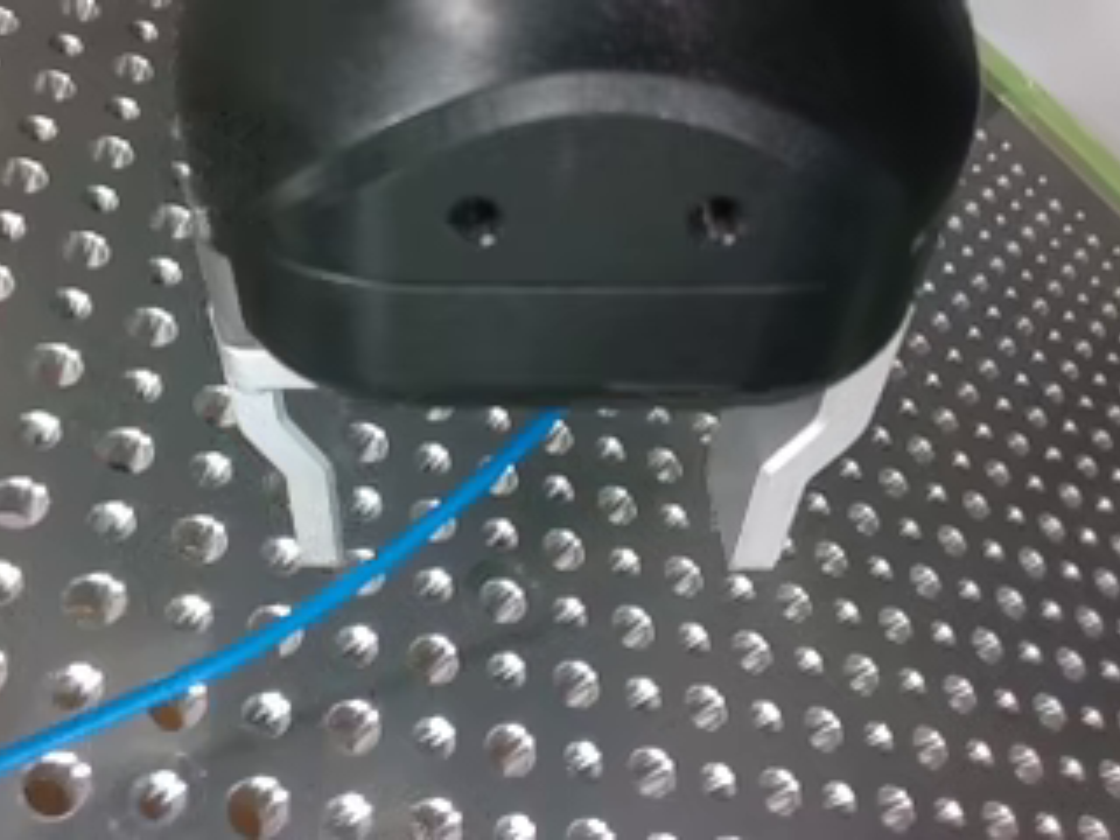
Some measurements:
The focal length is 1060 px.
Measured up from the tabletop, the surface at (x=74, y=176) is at 0.0cm.
